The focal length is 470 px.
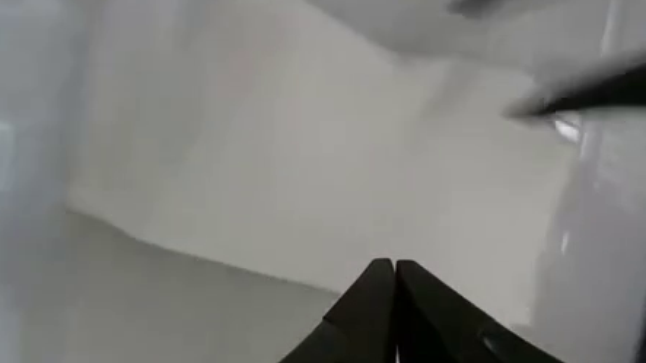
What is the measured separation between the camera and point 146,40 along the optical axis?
0.215m

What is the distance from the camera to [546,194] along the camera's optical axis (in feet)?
1.123

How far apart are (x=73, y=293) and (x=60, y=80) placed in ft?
0.291

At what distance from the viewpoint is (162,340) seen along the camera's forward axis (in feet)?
0.719

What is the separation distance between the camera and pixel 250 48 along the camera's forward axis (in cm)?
23.7

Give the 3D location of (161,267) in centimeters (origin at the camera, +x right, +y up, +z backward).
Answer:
(-7.4, -4.0, -21.9)

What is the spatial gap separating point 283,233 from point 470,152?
0.457ft

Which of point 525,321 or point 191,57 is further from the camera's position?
point 525,321

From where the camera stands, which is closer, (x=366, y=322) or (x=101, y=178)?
(x=366, y=322)

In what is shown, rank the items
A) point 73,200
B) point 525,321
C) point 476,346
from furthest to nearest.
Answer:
point 525,321 → point 73,200 → point 476,346

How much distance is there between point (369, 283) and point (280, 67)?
0.175m

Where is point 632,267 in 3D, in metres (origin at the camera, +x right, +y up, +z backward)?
(0.274, -0.076, -0.398)

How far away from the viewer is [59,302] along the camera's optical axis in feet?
0.658

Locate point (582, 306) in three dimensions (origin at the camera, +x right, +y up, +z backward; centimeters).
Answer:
(21.1, -10.2, -36.7)

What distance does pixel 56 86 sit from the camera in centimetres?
20.0

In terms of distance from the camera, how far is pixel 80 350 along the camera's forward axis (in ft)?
0.670

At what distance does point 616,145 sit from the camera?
383 millimetres

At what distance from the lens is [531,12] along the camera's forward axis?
0.331m

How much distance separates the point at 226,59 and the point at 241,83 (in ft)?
0.043

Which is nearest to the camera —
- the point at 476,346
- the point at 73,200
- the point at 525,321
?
the point at 476,346

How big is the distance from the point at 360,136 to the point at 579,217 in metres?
0.212
